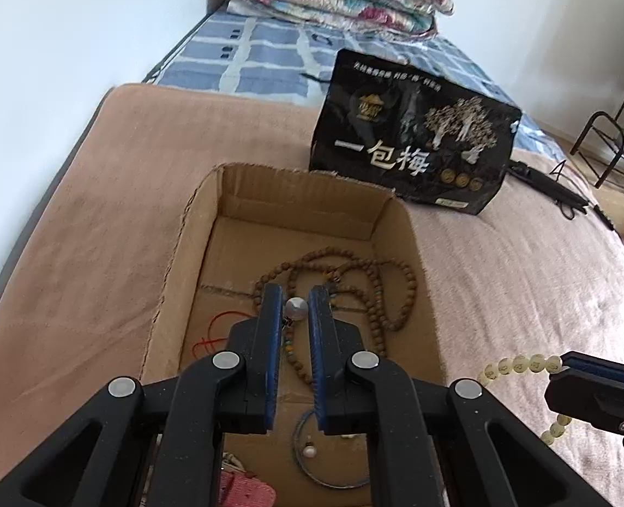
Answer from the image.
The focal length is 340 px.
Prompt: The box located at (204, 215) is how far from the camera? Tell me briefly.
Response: Somewhere near 0.26 meters.

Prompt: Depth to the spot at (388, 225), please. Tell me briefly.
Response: 0.30 meters from the camera.

